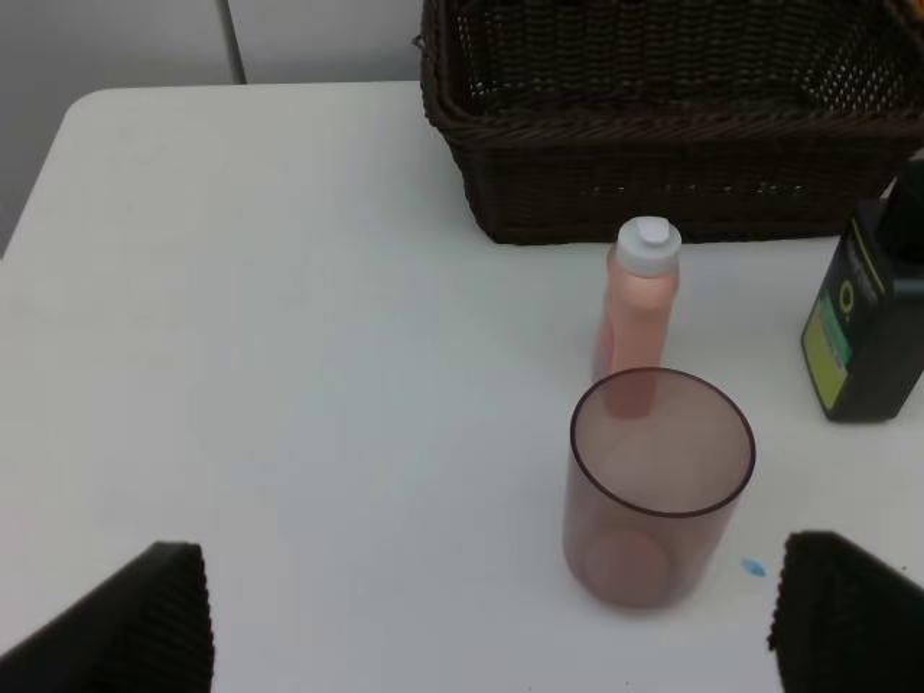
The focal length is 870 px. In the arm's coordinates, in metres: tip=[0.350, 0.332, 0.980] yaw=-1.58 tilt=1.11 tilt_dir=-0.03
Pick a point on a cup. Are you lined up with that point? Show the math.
Cup: pixel (659, 484)
Where the gripper would land if lowered straight down: below the image
Offset right in the image ≈ 0.095 m
Offset up in the image ≈ 0.156 m
Image right, in the arm's axes = (cos(yaw), sin(yaw)) = (cos(-1.58), sin(-1.58)) = (-0.009, -1.000)
Image up, in the arm's axes = (-sin(yaw), cos(yaw)) = (1.000, -0.009)
Move = offset right × image right + offset up × image up = 0.095 × (-0.009, -1.000) + 0.156 × (1.000, -0.009) = (0.155, -0.096) m
Goal = tip + move = (0.350, 0.332) + (0.155, -0.096) = (0.505, 0.236) m
Length of the move = √(0.155² + (-0.096)²) = 0.182 m
Lined up (within 0.02 m)? 0.182 ≥ 0.02, so no
